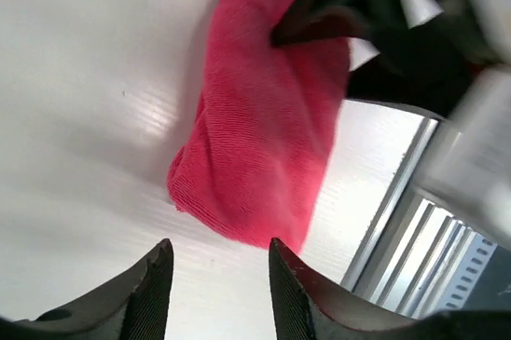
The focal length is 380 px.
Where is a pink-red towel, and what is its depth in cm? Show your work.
Pixel: (246, 173)
Edges: (202, 90), (335, 128)
Size in pixels = √((335 - 202)² + (128 - 90)²) = 138 px
Physical size ≈ 8.3 cm
Depth = focal length × physical size / size in pixels = 380 × 8.3 / 138 = 22.9 cm
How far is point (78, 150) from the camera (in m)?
0.244
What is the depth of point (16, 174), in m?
0.237
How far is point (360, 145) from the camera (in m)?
0.308
